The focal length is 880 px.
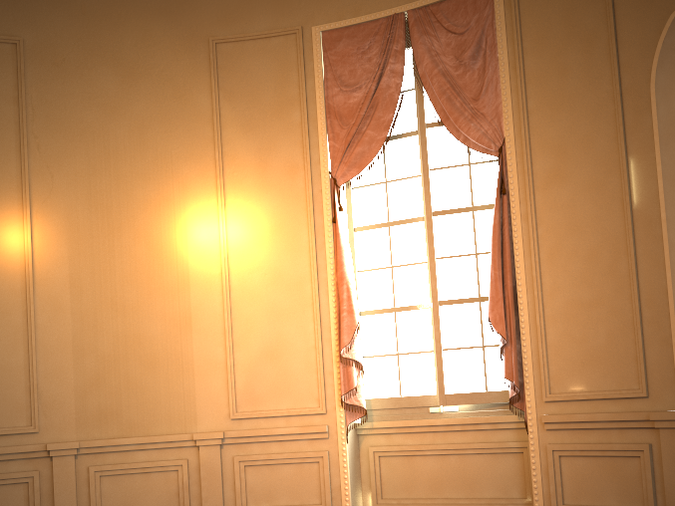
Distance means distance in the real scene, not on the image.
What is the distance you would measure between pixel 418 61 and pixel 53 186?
273 centimetres

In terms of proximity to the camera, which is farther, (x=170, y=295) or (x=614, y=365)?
(x=170, y=295)

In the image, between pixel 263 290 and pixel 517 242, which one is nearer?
pixel 517 242

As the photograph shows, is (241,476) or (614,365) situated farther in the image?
(241,476)

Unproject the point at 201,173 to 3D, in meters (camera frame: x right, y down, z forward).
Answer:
(-0.99, -0.57, 6.56)

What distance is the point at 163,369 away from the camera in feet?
20.7

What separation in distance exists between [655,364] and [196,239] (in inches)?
129

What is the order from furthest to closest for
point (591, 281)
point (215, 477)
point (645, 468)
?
point (215, 477), point (591, 281), point (645, 468)

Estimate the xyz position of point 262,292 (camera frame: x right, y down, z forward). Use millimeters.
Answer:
(-540, 286, 6385)

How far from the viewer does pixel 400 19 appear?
6.35m

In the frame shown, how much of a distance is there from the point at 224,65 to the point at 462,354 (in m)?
2.75

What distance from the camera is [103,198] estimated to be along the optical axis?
21.2ft

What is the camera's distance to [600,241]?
5.27 meters

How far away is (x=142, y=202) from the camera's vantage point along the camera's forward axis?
650 centimetres

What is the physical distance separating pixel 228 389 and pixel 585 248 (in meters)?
2.65

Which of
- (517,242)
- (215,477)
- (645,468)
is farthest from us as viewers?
(215,477)

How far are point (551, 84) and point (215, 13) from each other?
8.55 feet

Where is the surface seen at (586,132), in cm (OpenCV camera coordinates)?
(150, -72, 540)

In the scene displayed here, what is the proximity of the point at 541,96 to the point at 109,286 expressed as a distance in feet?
10.6

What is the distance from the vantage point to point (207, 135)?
6.60 meters

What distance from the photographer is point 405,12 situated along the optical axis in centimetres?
635

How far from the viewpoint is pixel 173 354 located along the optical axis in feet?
20.8

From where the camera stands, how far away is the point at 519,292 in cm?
563
